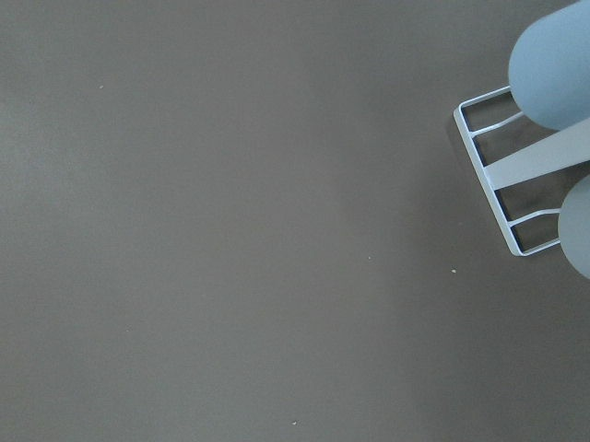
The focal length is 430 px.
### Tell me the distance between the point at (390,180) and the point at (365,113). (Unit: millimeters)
Approximately 60mm.

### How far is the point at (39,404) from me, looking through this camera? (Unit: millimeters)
Close to 354mm.

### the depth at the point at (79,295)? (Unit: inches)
I'd say 14.1in.

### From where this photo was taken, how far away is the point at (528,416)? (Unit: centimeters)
Roughly 33.9cm from the viewpoint.

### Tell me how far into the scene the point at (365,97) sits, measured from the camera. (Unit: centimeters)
36.0cm, roughly.

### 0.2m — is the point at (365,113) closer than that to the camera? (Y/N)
N

